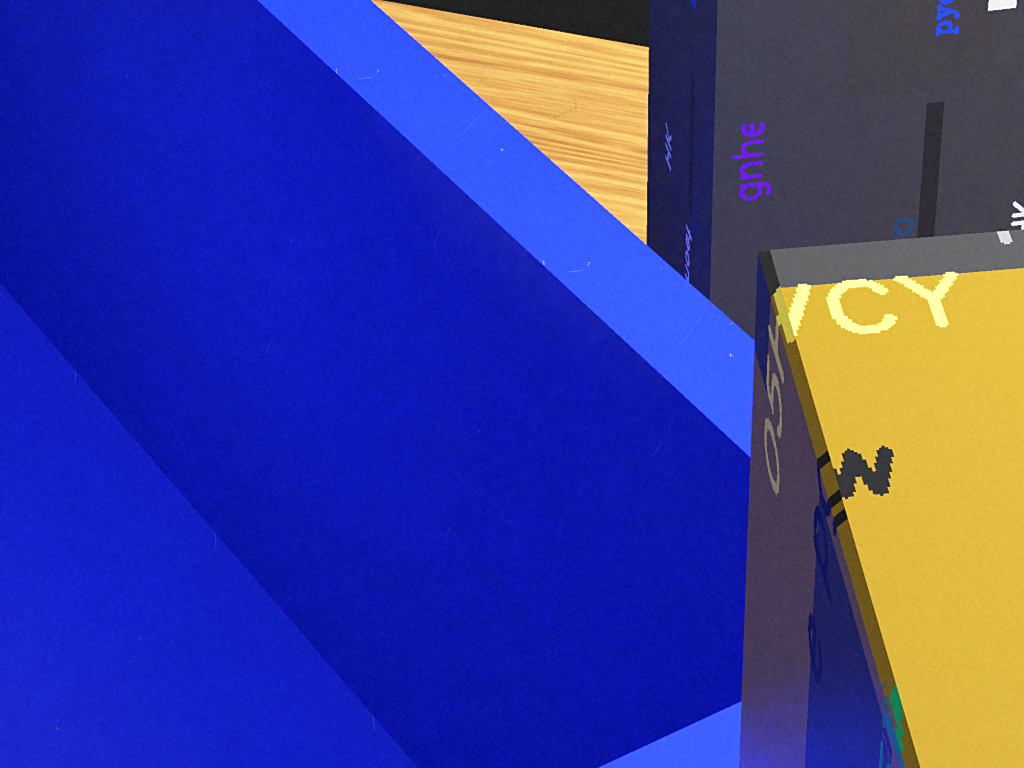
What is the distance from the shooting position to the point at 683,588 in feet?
1.368

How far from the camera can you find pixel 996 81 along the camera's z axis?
491mm

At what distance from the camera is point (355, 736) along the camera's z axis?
52.3 centimetres

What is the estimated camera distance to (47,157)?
0.567m

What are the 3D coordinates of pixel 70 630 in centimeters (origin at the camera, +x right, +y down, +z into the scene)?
(-6.9, 3.9, 54.2)

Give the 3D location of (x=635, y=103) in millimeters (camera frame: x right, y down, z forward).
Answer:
(24, -54, 663)

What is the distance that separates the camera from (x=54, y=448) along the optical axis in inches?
22.72

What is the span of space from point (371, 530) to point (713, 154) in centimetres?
7.3

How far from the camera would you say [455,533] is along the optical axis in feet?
1.551

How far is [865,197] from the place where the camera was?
1.639ft

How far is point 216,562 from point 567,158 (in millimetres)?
132

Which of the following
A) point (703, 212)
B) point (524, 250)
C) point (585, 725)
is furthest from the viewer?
point (703, 212)

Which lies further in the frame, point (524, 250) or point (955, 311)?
point (524, 250)

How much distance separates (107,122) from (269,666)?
0.289ft

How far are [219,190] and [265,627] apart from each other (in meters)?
0.076

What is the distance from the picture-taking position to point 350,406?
490 millimetres

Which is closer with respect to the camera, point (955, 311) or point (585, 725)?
point (955, 311)

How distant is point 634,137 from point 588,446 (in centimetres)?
23.5

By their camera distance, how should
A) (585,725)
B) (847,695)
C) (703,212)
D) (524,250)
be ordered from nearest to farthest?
(847,695) → (524,250) → (585,725) → (703,212)

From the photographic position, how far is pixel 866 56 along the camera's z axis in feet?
1.588

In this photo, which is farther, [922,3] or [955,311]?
[922,3]

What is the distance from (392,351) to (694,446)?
3.10 inches

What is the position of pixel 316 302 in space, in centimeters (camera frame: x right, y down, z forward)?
(-2.8, -1.2, 48.7)
